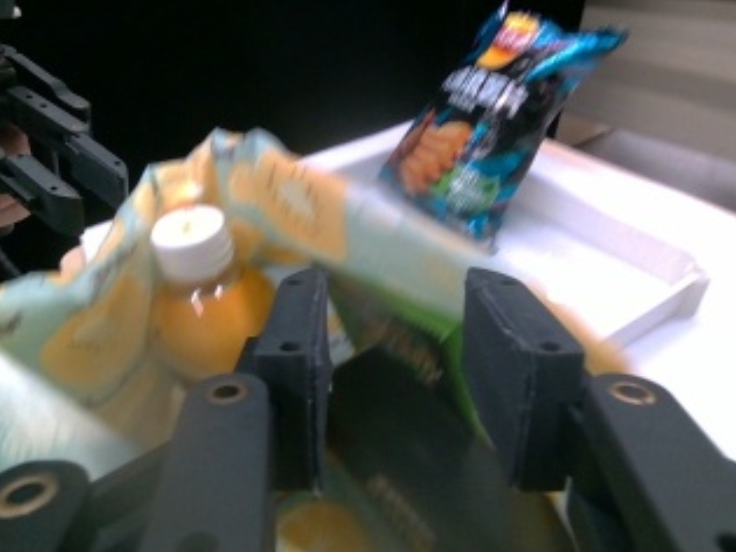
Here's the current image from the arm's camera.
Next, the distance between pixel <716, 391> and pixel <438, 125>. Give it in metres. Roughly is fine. ~0.30 metres.
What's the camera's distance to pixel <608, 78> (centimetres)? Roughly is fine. ~161 centimetres.
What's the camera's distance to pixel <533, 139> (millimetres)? ~442 millimetres.
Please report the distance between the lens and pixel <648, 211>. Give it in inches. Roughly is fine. ~19 inches.
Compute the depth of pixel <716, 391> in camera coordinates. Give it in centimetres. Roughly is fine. ~32 centimetres.
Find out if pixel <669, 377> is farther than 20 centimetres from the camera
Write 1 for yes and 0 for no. 1
